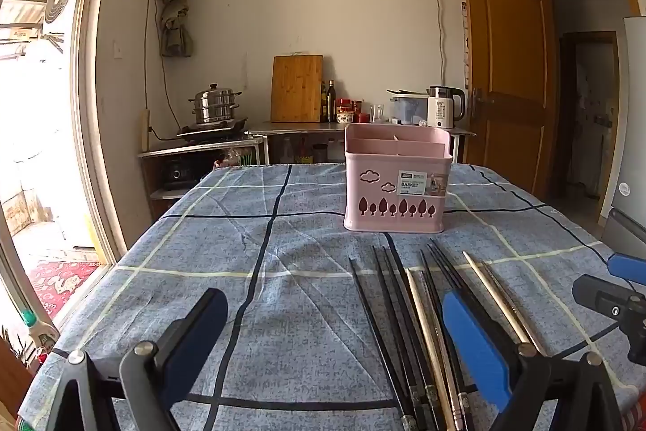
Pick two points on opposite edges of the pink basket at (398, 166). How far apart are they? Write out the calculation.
Physical size ≈ 13.8 cm
Edge pixels: (346, 176), (447, 179)
Apparent size = sqrt((447 - 346)^2 + (179 - 176)^2) = 101 px
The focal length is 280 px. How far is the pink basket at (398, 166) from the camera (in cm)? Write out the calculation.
Distance from the camera = focal length * physical size / apparent size = 280 * 13.8 / 101 = 38.3 cm
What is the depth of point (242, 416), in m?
0.138
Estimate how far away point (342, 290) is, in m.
0.269
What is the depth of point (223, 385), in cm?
16.0
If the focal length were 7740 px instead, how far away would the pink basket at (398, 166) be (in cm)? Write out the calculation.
Distance from the camera = focal length * physical size / apparent size = 7740 * 13.8 / 101 = 1057.5 cm
